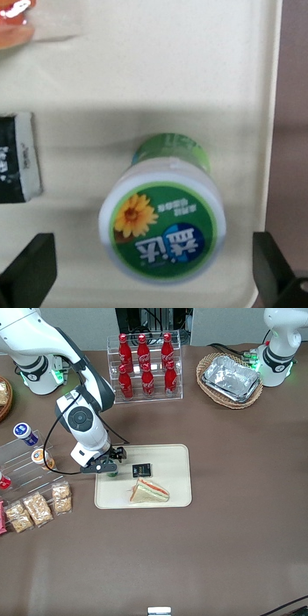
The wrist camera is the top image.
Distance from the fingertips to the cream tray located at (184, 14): 13 cm.
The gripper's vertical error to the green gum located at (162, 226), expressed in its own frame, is 1 cm up.
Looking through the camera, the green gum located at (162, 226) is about 14 cm away.
